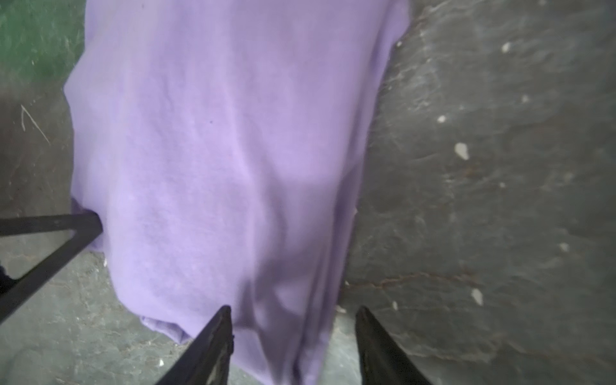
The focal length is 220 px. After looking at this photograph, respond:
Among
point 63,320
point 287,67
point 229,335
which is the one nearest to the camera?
point 229,335

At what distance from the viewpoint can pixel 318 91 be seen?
0.317 feet

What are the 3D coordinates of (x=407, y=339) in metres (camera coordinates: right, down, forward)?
(0.052, 0.063, 0.099)

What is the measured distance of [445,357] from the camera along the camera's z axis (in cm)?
9.4

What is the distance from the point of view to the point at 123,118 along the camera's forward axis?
11.8cm

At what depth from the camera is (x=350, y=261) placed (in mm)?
107

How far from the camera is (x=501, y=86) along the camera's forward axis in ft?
0.275

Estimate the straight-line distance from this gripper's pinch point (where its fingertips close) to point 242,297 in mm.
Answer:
36

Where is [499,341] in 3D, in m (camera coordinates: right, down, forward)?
(0.083, 0.056, 0.087)

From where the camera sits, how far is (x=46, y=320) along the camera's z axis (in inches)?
9.07

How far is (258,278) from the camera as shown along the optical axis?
0.114 metres

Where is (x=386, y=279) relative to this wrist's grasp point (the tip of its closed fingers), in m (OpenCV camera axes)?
(0.044, -0.012, 0.007)

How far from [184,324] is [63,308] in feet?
0.598

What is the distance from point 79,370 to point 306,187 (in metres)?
0.289

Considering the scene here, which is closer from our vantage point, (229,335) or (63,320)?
(229,335)

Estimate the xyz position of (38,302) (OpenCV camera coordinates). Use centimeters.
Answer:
(-27.9, 11.2, 23.5)

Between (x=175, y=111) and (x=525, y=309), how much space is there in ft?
0.553

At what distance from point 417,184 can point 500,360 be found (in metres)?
0.073

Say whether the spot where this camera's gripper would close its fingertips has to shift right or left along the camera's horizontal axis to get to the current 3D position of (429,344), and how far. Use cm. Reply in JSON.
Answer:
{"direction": "right", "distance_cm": 6.1}

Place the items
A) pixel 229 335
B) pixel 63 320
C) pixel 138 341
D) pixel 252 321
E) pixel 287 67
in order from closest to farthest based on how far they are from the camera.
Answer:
pixel 229 335 < pixel 287 67 < pixel 252 321 < pixel 138 341 < pixel 63 320

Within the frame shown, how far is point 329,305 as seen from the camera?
0.111m

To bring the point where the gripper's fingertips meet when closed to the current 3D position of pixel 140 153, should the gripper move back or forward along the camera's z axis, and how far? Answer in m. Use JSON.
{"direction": "forward", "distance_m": 0.019}

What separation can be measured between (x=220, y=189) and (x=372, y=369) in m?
0.092

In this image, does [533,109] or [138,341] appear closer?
[533,109]

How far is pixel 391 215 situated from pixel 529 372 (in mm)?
74

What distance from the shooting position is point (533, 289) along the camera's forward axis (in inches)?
3.25

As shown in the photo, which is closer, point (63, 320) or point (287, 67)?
point (287, 67)
